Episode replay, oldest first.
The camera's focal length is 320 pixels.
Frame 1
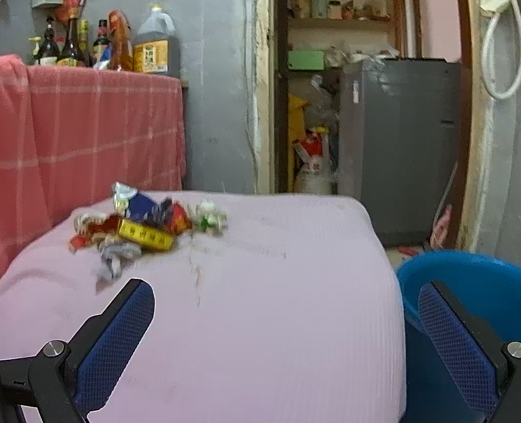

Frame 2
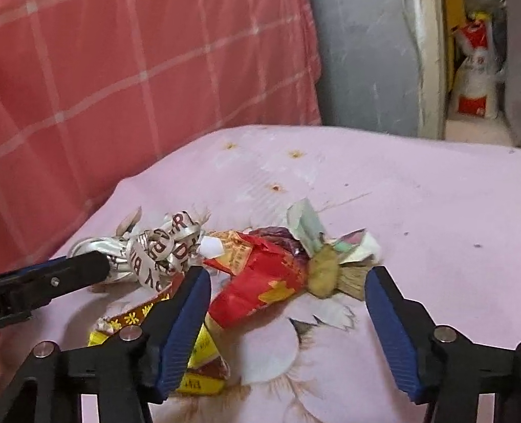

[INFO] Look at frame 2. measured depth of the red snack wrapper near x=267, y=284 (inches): 5.4
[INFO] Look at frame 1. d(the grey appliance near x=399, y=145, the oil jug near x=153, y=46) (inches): 39.6
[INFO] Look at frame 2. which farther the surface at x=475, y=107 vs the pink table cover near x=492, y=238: surface at x=475, y=107
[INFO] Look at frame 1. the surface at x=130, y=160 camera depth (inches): 24.5
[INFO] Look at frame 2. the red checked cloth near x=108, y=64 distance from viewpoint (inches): 10.0
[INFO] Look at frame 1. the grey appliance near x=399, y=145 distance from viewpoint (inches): 47.1
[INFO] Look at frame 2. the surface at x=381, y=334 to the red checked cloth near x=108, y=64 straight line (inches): 12.0
